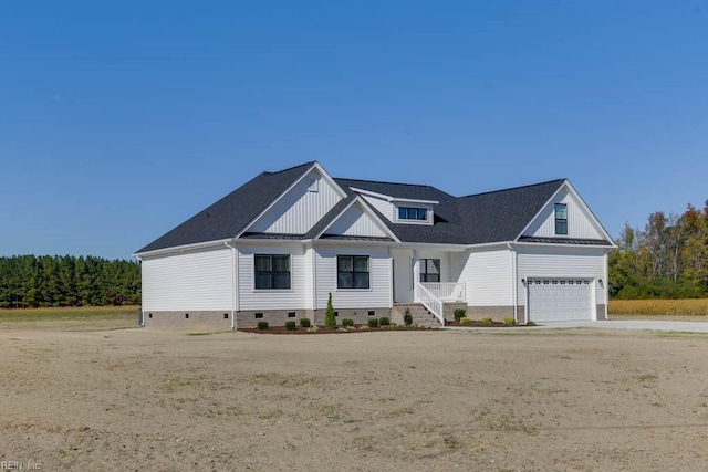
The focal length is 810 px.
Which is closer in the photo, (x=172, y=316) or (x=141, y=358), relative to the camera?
(x=141, y=358)

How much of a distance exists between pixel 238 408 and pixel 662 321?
33077 mm

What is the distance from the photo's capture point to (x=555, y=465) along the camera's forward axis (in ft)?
28.9

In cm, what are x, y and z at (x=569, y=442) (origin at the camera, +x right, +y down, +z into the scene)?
(263, 253, 995)

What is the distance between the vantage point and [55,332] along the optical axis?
110ft

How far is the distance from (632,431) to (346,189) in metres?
32.1

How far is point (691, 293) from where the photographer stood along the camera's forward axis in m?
63.0

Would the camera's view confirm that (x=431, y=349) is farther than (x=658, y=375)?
Yes

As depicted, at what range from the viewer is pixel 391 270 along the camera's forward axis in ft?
121

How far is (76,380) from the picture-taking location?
1470 centimetres

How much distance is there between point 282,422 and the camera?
35.8ft

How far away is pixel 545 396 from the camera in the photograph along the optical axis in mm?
13250

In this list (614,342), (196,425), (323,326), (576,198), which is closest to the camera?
(196,425)

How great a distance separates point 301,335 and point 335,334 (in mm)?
1455

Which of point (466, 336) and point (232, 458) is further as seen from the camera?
point (466, 336)

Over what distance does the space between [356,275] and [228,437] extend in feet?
85.9

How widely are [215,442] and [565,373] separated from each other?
8830 millimetres

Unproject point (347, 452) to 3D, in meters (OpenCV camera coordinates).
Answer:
(-0.07, 2.50, 9.38)

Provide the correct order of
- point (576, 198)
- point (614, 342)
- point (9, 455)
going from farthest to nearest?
point (576, 198)
point (614, 342)
point (9, 455)

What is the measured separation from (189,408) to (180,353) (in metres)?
9.24

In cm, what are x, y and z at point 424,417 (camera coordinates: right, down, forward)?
(98, 254, 1137)

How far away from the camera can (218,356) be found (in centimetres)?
1983

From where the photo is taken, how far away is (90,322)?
47188mm
